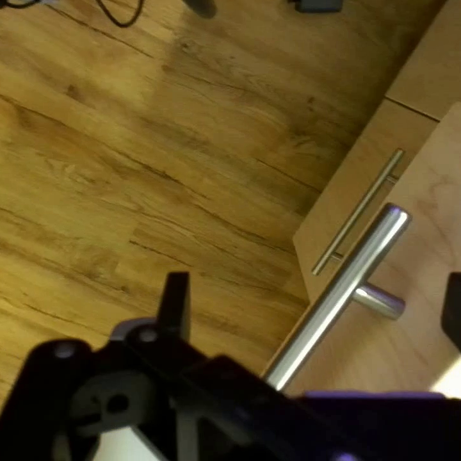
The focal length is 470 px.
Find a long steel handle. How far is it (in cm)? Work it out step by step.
Position in the image: (397, 155)
Edge pixels: (318, 274), (404, 152)
Size in the image = √((404 - 318)² + (274 - 152)²) = 149 px
Physical size ≈ 20.5 cm
Distance = focal length × physical size / size in the image = 470 × 20.5 / 149 = 64.7 cm
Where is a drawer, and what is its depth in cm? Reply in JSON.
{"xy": [400, 129], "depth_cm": 70.8}
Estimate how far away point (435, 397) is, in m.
0.097
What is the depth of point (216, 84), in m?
0.898
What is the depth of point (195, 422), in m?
0.095
